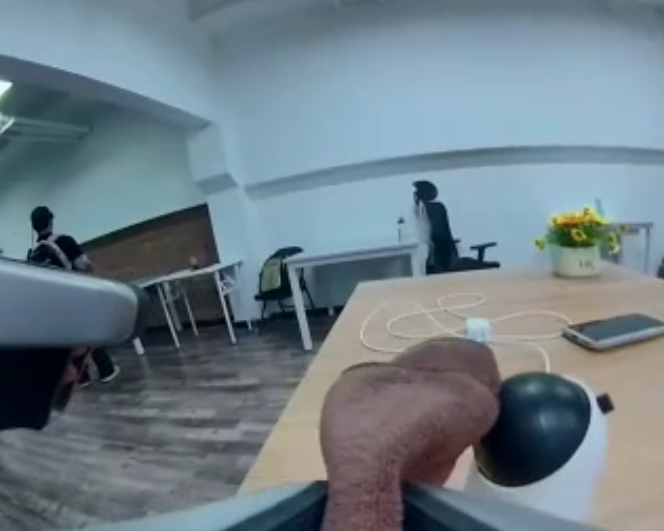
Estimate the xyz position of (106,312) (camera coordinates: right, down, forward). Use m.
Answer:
(-0.091, 0.016, 0.115)

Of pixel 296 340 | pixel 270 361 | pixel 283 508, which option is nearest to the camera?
pixel 283 508

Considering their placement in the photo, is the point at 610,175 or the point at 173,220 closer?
the point at 610,175

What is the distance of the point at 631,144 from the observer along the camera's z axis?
2.26 m

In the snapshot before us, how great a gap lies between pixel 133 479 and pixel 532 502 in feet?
5.78

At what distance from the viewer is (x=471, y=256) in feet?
9.16

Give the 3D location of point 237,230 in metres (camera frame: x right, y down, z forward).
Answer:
(-0.954, -0.361, 3.223)

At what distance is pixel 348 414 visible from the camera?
0.327ft

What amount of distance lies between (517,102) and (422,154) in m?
1.00

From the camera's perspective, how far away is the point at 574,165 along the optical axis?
2474 mm

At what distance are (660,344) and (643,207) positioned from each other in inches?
132.45

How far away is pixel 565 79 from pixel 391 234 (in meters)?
2.22

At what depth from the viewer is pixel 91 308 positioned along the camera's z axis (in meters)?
0.11

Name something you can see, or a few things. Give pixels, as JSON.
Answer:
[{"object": "brown cloth", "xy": [380, 477]}]

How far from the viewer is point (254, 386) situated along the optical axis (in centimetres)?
197.4

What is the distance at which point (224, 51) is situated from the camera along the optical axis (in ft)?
9.86

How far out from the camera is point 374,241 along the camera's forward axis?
2.73 metres

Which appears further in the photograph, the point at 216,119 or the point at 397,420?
the point at 216,119
